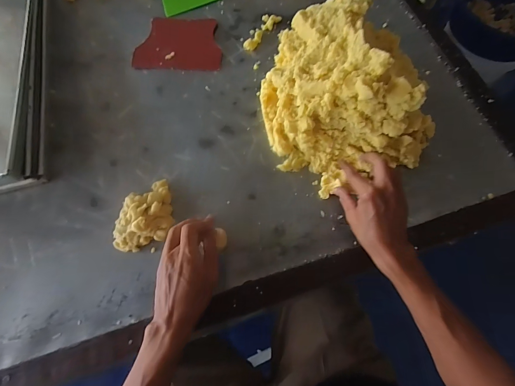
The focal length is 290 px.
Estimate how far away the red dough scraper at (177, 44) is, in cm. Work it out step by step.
Edges: (134, 51), (222, 53)
Real size ≈ 18.2 cm
Size in the image = √((222 − 134)² + (53 − 51)²) = 88 px
Depth = focal length × real size ÷ size in the image = 290 × 18.2 ÷ 88 = 60.0 cm
